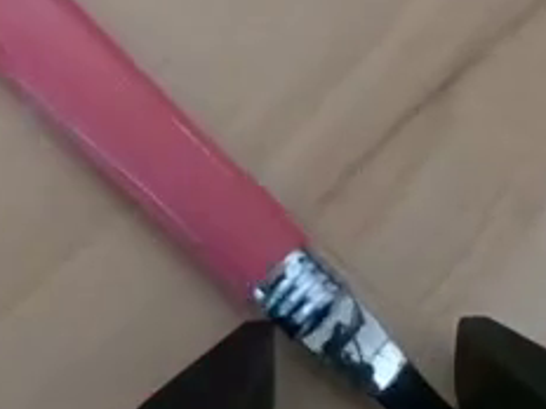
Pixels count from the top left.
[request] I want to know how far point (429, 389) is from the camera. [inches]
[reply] 4.1
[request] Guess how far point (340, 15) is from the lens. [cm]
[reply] 12.9
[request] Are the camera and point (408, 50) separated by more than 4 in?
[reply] yes
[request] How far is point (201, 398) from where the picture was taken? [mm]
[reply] 77
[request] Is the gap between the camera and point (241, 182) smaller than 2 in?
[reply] no
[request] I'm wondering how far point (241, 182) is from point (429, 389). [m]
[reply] 0.039
